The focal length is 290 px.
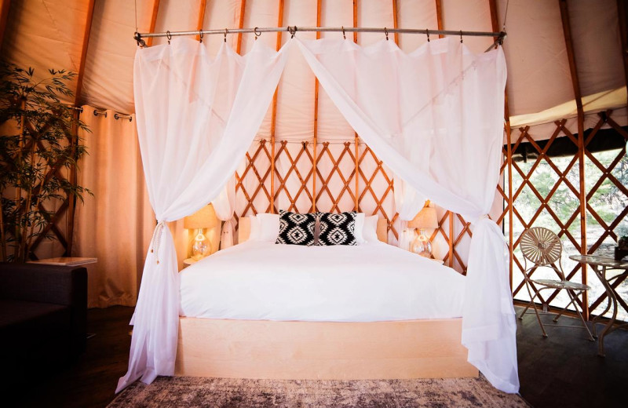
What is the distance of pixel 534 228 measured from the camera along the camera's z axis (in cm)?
271

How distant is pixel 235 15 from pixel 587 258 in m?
3.84

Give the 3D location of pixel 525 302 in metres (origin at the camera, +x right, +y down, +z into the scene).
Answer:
(2.31, 1.08, 3.16)

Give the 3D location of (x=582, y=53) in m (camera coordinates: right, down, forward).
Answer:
(2.46, -1.38, 2.65)

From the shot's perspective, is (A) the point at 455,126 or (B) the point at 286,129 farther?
(B) the point at 286,129

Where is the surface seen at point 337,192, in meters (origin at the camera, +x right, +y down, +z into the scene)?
(0.33, -0.16, 4.04)

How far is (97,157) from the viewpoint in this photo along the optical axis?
2932 mm

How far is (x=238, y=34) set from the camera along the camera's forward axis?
10.1 feet

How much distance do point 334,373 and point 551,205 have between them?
3277 millimetres

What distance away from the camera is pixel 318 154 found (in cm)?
407

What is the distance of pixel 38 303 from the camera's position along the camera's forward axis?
1.75m

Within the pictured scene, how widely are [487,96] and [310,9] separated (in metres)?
2.27

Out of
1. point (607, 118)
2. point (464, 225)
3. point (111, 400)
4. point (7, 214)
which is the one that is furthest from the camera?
point (464, 225)

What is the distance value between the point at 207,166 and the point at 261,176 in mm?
2306

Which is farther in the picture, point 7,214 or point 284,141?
point 284,141

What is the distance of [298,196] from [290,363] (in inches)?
102

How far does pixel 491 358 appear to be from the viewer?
157 centimetres

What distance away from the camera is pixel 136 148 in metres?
3.03

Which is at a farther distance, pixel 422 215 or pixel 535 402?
pixel 422 215

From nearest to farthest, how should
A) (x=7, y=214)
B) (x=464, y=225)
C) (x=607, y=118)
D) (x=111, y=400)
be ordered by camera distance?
(x=111, y=400) → (x=7, y=214) → (x=607, y=118) → (x=464, y=225)

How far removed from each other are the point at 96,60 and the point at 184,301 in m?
2.59

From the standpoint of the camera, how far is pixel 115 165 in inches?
118

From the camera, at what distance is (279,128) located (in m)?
3.88
